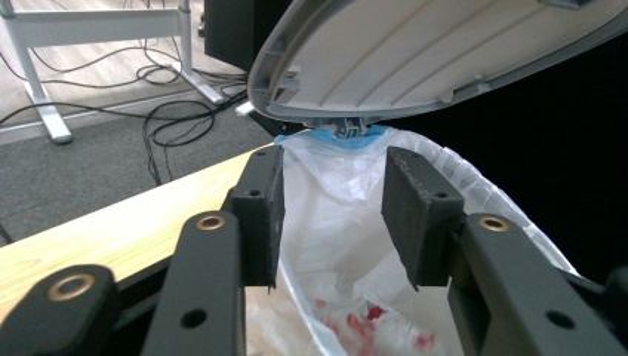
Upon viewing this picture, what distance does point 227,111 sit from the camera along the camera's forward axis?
1.799 m

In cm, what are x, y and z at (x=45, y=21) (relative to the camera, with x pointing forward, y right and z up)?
(136.4, -114.8, 66.8)

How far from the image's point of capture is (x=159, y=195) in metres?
0.481

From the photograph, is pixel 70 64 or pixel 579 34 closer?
pixel 579 34

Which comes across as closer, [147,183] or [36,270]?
[36,270]

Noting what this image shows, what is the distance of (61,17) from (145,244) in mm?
1538

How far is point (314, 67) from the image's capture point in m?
0.172

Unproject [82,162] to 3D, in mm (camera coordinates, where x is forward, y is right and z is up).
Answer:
(1319, -959, 65)

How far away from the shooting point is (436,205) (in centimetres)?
7.8

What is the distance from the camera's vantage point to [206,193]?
502 mm

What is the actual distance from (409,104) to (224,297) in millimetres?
245

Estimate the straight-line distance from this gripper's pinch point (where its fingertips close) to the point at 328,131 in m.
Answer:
0.148

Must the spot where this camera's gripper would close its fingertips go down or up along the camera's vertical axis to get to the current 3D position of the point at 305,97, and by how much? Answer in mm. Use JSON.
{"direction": "up", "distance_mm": 48}

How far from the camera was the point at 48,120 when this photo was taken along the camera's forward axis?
139.8 centimetres

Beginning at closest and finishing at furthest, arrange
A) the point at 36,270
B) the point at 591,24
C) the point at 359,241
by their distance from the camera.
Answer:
the point at 591,24, the point at 359,241, the point at 36,270

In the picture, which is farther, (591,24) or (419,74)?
(419,74)

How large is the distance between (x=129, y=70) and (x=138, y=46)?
0.336 metres

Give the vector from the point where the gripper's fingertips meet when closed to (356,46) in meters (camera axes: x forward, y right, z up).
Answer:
(0.055, 0.017, 0.062)

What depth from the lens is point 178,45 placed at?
7.287 ft

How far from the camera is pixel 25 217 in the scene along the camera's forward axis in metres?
1.092

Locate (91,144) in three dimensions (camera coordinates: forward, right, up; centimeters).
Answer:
(140.3, -98.0, 14.8)

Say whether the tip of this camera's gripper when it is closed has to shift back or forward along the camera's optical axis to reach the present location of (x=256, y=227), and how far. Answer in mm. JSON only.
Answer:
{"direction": "back", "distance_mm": 26}

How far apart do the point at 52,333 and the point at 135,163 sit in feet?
4.971

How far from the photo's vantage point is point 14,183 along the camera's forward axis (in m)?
1.178

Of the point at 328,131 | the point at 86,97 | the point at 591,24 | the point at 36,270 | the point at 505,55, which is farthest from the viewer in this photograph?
the point at 86,97

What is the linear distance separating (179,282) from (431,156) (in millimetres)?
260

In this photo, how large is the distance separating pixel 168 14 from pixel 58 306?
202.2cm
